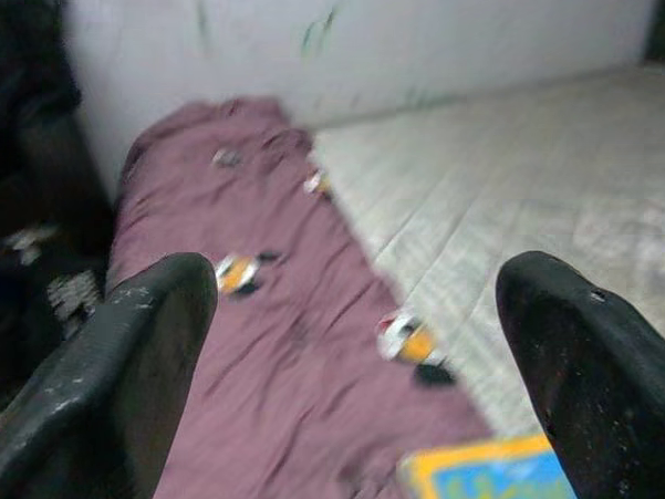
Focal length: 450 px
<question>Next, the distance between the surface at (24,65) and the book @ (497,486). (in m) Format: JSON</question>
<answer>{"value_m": 1.019}</answer>
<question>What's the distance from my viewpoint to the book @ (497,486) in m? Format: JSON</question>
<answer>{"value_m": 0.381}</answer>
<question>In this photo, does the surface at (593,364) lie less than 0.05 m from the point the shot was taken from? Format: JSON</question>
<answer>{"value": false}</answer>
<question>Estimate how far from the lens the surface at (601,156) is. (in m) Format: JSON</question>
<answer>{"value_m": 0.978}</answer>
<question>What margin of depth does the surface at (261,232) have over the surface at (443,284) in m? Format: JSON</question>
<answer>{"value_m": 0.150}</answer>
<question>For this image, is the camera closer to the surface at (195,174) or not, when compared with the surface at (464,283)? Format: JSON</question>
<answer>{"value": false}</answer>
